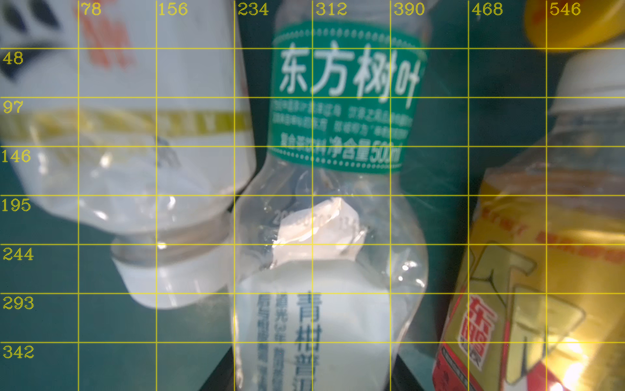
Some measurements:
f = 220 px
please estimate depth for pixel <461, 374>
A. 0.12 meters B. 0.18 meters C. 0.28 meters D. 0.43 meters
A
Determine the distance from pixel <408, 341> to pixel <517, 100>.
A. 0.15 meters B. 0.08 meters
A
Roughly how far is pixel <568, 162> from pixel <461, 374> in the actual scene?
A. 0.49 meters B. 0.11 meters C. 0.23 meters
B
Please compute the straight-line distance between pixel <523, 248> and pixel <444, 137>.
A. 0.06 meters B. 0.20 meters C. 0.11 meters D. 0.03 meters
A
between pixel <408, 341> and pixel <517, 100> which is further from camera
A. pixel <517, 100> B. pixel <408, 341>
B
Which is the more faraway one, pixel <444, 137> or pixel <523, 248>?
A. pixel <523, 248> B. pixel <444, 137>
B
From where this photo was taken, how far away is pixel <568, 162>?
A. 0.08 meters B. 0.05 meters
A
